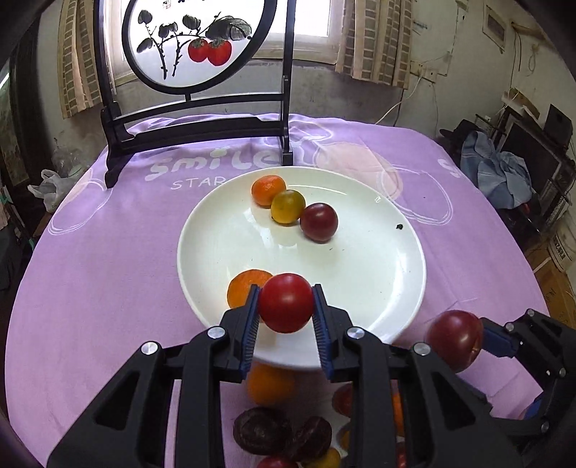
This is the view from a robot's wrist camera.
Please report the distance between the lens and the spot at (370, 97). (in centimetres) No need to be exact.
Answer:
85 centimetres
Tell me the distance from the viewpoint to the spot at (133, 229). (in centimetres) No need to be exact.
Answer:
25 centimetres
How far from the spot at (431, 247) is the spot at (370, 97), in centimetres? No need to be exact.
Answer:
94 centimetres
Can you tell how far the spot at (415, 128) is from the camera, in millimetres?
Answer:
952 millimetres
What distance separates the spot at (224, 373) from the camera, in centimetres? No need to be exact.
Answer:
6 centimetres
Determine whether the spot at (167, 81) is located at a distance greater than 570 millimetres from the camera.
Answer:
No
